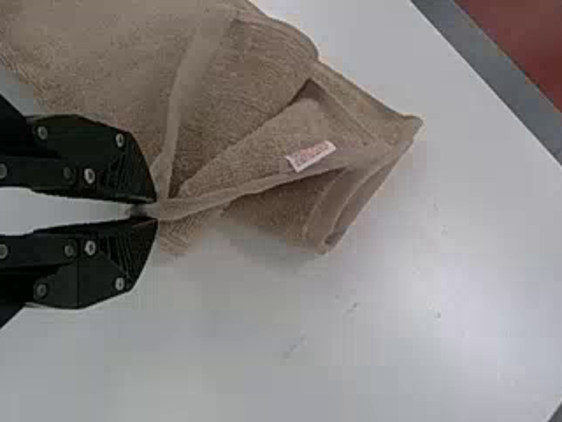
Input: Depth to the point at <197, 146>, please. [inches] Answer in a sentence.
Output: In this image, the depth of the point at <197, 146> is roughly 9.5 inches.
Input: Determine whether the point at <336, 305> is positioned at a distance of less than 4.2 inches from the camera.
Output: No.
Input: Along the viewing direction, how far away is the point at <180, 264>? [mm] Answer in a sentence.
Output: Seen from the camera, the point at <180, 264> lies at a depth of 239 millimeters.
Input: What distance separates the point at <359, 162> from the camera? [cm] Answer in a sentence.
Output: The distance between the lens and the point at <359, 162> is 24.1 centimeters.
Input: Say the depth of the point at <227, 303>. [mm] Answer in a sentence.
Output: The distance between the lens and the point at <227, 303> is 237 millimeters.
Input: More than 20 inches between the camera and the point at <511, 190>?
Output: No.
